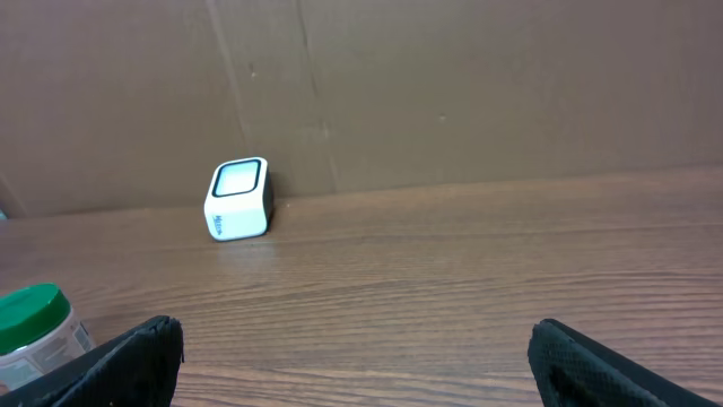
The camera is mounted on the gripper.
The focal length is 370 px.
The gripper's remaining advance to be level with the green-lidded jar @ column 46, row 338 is 16.7 cm.
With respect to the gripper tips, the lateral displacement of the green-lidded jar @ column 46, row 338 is 27.5 cm left.
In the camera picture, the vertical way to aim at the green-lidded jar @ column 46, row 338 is down.
